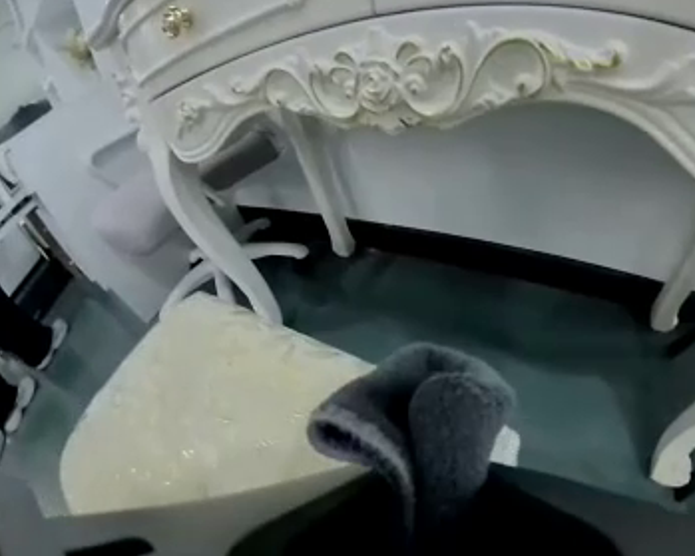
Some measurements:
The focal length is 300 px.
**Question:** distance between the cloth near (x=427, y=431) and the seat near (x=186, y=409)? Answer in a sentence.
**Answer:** From the cloth near (x=427, y=431) to the seat near (x=186, y=409) it is 20.5 centimeters.

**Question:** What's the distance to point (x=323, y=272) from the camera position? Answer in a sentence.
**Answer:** Seen from the camera, point (x=323, y=272) lies at a depth of 101.0 centimeters.

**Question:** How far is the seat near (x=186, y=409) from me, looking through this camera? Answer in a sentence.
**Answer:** Seen from the camera, the seat near (x=186, y=409) lies at a depth of 21.1 centimeters.

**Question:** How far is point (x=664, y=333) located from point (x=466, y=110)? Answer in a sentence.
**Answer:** The actual distance between point (x=664, y=333) and point (x=466, y=110) is close to 77.2 centimeters.

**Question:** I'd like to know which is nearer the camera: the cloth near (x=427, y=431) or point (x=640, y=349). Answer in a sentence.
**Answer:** Of the cloth near (x=427, y=431) and point (x=640, y=349), the one in front from the camera's view is the cloth near (x=427, y=431).

